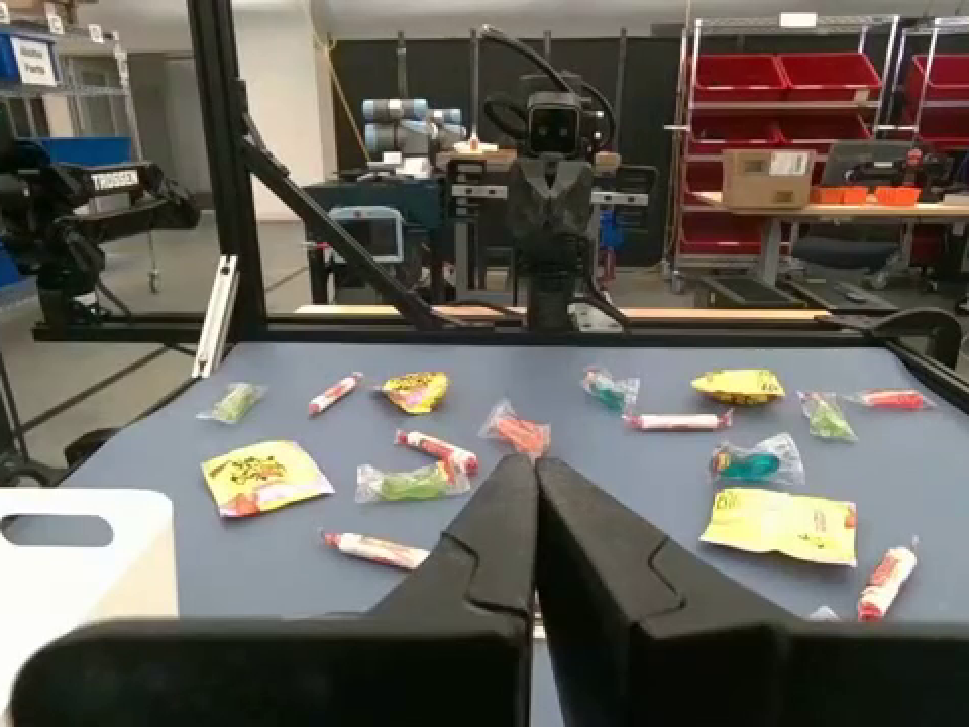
### If the arm is centered on the candy at pixel x=418, y=441 and needs to be centered on the yellow packet at pixel x=800, y=526, does it move right or left in the camera view?
right

### Suppose a robot labels objects in order along a horizontal pass, and the yellow packet at pixel x=800, y=526 gets a later label than the candy at pixel x=418, y=441. Did it start at the left or right?
left

